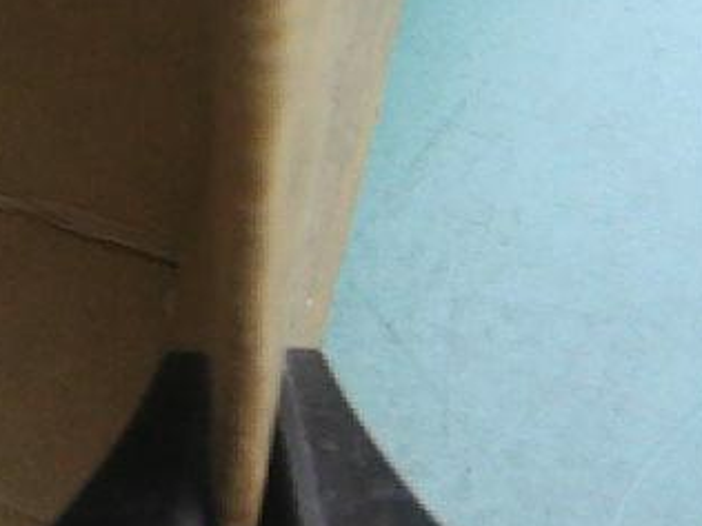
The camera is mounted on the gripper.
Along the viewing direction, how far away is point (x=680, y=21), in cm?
around 30.2 cm
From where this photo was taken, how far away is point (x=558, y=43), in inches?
around 11.5 in
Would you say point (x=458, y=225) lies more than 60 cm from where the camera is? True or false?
false
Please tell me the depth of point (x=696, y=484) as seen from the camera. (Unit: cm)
around 24.0 cm
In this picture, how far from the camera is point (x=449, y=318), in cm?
around 24.8 cm
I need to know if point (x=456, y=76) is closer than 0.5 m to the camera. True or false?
true
